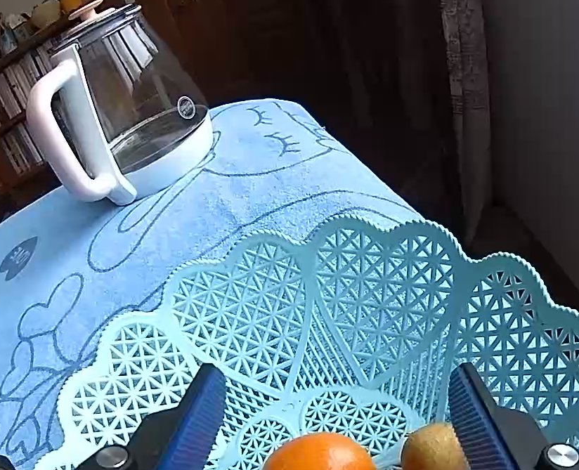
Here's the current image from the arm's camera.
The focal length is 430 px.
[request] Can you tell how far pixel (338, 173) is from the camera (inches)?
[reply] Roughly 13.3 in
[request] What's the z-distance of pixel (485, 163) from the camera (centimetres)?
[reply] Roughly 103.8 cm
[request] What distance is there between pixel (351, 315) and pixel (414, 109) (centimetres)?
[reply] Roughly 100.0 cm
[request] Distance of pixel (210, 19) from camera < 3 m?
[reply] Yep
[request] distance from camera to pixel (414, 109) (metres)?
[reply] Roughly 1.078 m
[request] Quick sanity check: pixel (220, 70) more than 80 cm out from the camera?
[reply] Yep
